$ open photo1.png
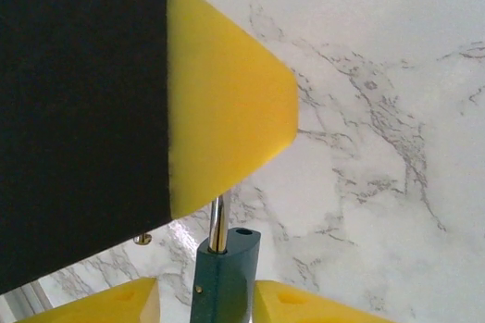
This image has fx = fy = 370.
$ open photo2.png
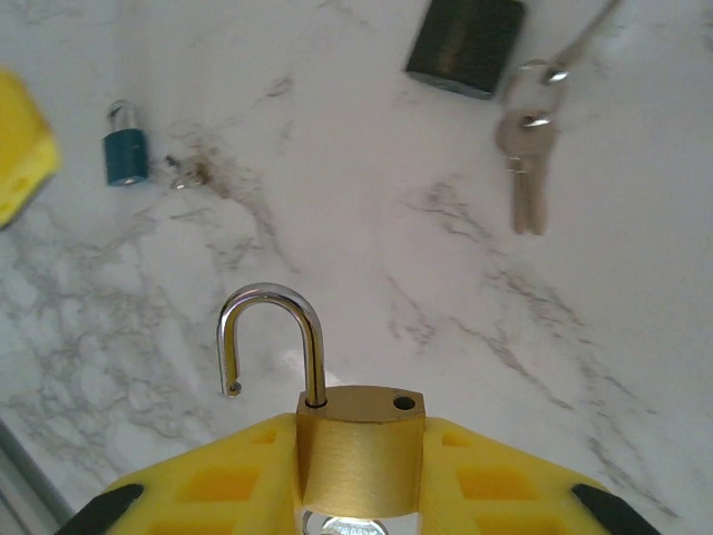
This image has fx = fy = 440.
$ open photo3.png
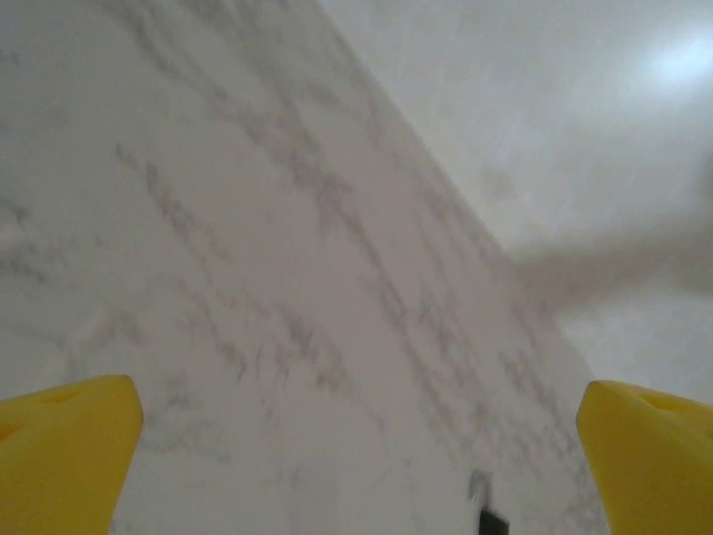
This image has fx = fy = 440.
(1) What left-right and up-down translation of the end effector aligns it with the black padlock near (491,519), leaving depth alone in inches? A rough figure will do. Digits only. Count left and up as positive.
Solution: (-5, -12)
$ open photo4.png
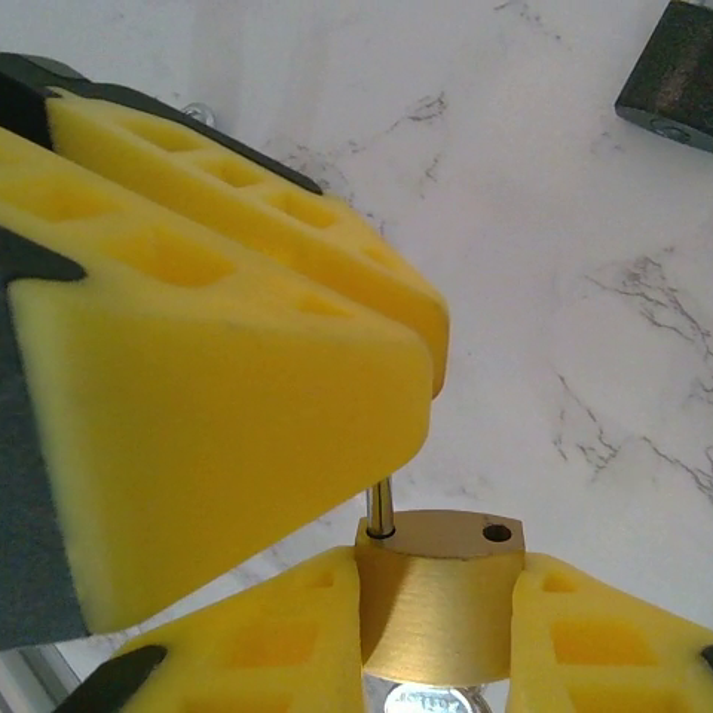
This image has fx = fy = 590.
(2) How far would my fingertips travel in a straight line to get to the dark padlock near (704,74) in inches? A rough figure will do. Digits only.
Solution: 5
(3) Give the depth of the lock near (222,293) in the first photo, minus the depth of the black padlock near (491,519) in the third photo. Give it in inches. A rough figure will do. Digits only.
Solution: -12
